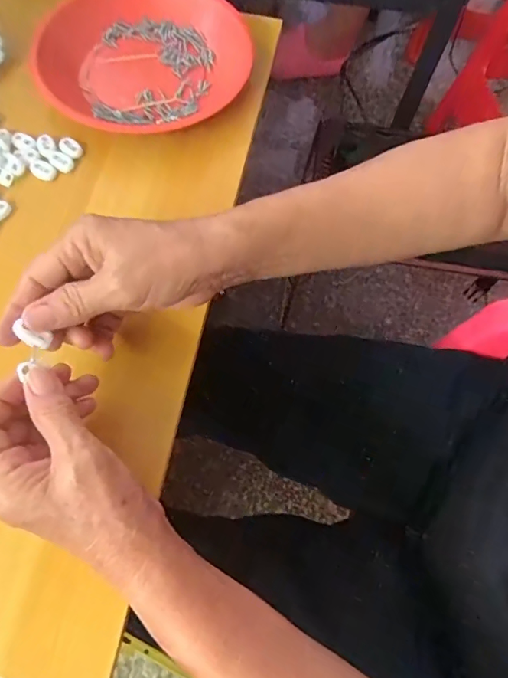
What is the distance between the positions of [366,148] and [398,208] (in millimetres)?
444

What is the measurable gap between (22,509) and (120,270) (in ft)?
0.453

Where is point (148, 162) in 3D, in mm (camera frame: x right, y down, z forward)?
(-102, -170, 438)

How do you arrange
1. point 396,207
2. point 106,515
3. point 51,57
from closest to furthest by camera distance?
1. point 106,515
2. point 396,207
3. point 51,57

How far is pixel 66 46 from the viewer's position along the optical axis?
0.424 m

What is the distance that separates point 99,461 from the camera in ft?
0.765

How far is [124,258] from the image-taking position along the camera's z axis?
0.259m

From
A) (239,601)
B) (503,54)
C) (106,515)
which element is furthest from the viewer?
(503,54)

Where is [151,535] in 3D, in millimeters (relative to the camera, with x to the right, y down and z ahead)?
(-57, 109, 242)

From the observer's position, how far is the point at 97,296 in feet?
0.859

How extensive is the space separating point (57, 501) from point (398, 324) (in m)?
0.816

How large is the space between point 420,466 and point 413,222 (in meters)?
0.244

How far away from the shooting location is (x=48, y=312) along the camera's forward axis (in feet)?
0.878

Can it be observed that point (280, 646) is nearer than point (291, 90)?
Yes

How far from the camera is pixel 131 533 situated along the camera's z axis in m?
0.232

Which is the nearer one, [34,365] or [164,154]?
[34,365]

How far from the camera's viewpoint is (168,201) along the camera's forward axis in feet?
1.481

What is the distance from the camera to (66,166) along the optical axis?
0.390 m

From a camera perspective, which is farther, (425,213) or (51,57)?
(51,57)

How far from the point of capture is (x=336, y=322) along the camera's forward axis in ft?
3.001

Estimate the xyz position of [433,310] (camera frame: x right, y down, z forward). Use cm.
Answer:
(36.8, -5.7, 93.0)

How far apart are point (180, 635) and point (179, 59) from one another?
478mm

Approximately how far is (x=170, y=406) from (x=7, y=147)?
0.266 metres
